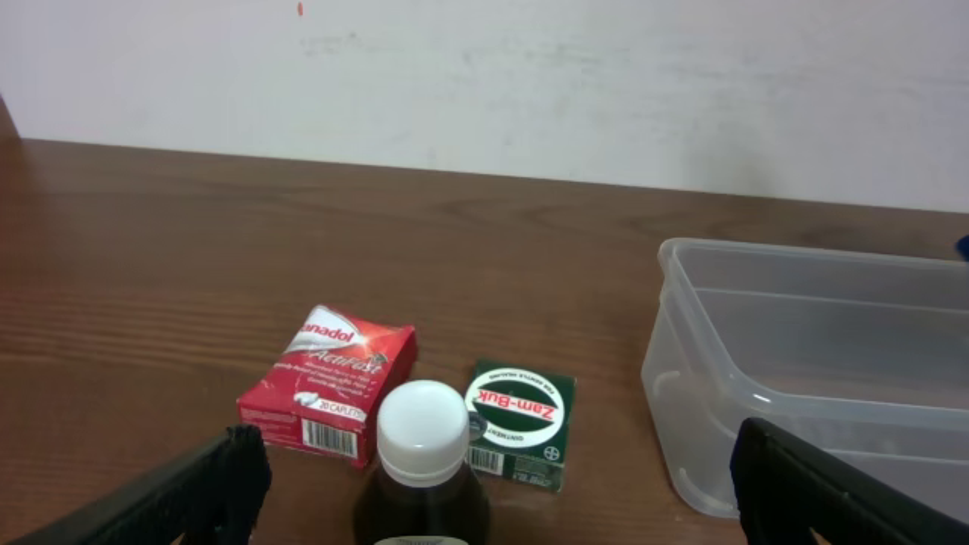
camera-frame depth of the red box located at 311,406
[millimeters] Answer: About 254 mm.
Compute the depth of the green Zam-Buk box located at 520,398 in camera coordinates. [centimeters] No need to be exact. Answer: The depth is 28 cm.
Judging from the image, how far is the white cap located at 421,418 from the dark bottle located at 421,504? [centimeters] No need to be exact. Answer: 3 cm
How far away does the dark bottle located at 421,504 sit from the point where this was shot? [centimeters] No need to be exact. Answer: Estimated at 16 cm.
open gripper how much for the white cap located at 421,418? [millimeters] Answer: Best guess: 29 mm.
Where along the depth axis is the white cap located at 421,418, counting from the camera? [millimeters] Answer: Approximately 159 mm.
